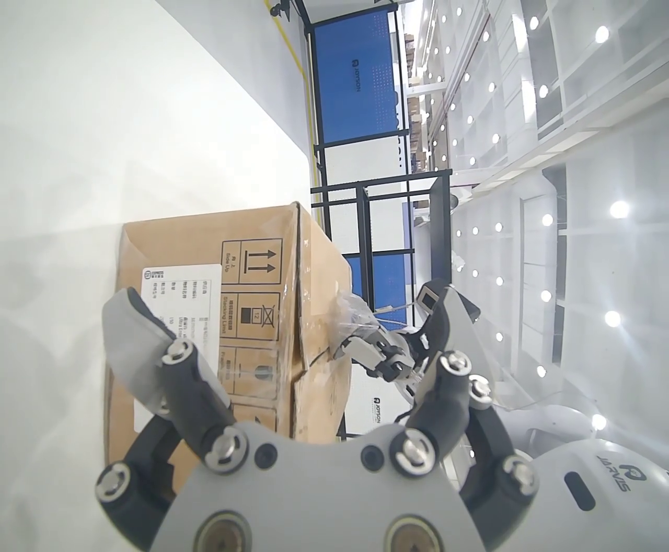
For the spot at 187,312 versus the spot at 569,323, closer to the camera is the spot at 187,312.
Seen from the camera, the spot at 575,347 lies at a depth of 3.28 m.
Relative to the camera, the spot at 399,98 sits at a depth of 2.80 m.
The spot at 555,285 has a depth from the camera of 3.58 m.
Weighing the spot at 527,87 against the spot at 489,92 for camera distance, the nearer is the spot at 527,87.
